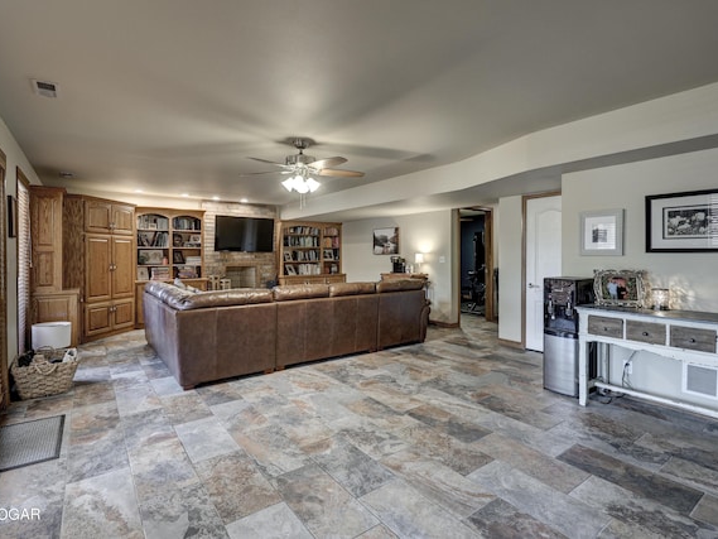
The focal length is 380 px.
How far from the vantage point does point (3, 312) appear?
3115 mm

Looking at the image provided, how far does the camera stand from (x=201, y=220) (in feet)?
25.5

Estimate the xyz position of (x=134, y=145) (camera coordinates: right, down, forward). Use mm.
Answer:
(-2433, -1338, 4099)

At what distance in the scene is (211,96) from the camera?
115 inches

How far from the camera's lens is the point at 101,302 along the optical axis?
5.80 metres

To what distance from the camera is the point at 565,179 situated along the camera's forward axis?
400cm

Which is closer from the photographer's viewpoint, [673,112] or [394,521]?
[394,521]

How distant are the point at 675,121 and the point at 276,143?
3422mm

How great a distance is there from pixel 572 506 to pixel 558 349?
1.89m

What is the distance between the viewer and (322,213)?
7.69 m

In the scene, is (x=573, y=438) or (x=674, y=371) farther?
(x=674, y=371)

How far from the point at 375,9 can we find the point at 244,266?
23.8 ft

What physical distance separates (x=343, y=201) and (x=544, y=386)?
4.50m

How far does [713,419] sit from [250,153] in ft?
16.2

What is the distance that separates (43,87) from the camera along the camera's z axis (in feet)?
8.93

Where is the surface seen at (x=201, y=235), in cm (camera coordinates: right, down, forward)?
(-322, -69, 776)

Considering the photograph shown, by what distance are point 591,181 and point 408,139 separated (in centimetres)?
183

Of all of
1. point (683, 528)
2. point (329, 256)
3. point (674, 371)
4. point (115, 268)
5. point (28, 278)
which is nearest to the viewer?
point (683, 528)

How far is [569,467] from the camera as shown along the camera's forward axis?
235 cm

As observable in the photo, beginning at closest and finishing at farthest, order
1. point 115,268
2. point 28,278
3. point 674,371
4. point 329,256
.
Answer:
point 674,371 → point 28,278 → point 115,268 → point 329,256

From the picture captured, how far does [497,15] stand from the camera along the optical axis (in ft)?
6.51

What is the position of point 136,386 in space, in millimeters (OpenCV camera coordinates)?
(-2161, 1141, 3684)

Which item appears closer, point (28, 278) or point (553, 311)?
point (553, 311)
